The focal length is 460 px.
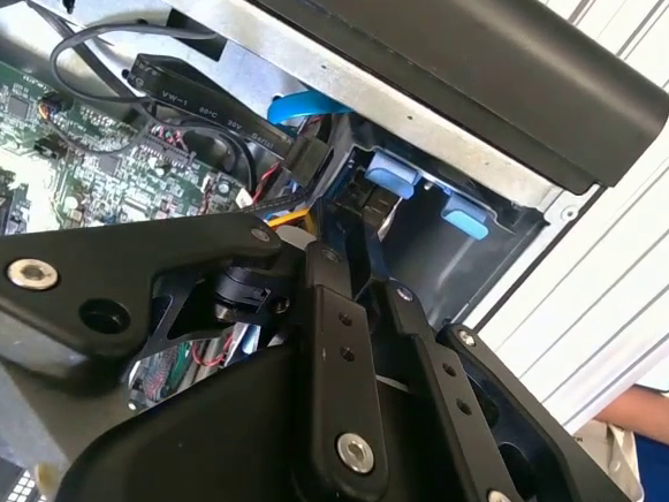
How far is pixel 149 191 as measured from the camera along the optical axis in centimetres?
29.6

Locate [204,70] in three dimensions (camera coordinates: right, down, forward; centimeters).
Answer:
(-5.4, -7.5, 18.8)

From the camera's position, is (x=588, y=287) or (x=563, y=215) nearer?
(x=563, y=215)

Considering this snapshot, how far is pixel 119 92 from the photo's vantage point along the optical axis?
265mm

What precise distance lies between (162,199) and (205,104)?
201 millimetres

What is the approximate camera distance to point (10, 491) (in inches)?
15.11

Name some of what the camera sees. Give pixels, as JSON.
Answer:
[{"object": "blue cable", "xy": [302, 103]}]

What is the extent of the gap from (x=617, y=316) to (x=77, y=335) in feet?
1.377

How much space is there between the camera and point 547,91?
13.0 cm

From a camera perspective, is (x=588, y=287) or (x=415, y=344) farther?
(x=588, y=287)

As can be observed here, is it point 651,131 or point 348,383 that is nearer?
point 348,383

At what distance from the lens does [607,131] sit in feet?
0.442

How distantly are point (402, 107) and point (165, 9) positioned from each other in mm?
112

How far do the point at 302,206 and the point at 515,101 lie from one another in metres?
0.080

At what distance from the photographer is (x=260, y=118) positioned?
0.126 meters

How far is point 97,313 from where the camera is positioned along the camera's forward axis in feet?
0.227

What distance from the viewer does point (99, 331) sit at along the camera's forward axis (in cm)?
6.7

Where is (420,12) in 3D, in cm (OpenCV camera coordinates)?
(2.3, -6.3, 11.9)
